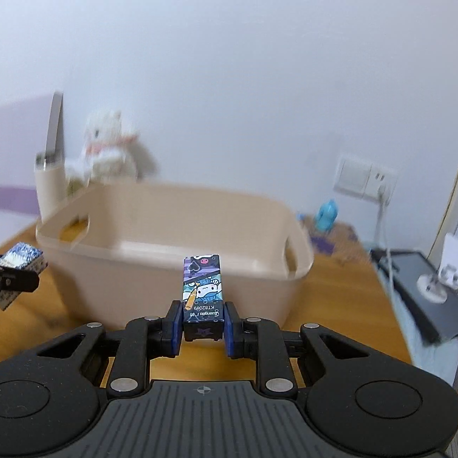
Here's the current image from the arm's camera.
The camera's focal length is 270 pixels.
Prompt: Going by the photo, to move the blue figurine to where the narrow cartoon-print box located at (202, 299) is, would you go right or left?
Response: left

Prompt: Would the narrow cartoon-print box located at (202, 299) be too wide to fit between fingers spread 0.008 m apart? Return a boolean.
Response: true

Prompt: camera-relative depth of the narrow cartoon-print box located at (202, 299) versus the blue figurine: farther or closer?
Response: closer

Prompt: Which way, up or down in the image, would the narrow cartoon-print box located at (202, 299) have to slide to end up at the blue figurine?
Response: up

